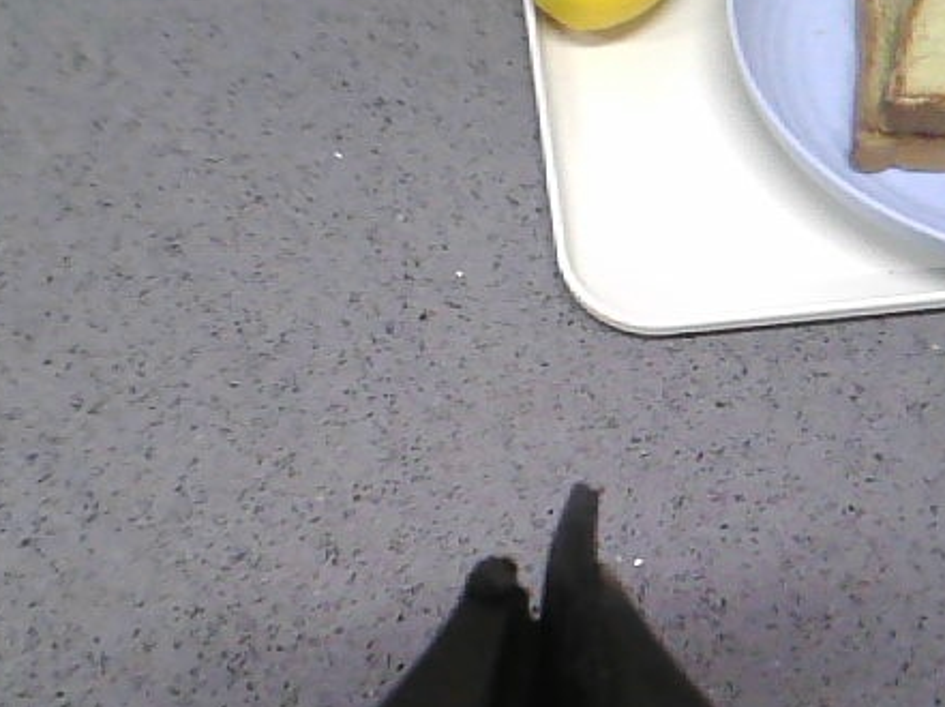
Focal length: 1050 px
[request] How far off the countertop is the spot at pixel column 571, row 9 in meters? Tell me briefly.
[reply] Its height is 0.027m.
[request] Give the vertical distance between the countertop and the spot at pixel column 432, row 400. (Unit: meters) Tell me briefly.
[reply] Its height is 0.000m.
